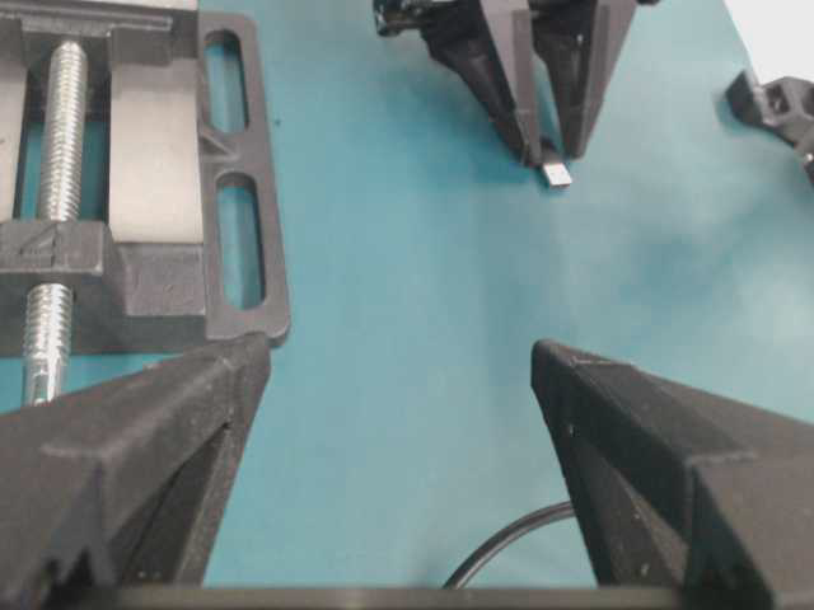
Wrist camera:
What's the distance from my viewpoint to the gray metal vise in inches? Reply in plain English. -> The gray metal vise has a depth from the camera of 11.4 inches.
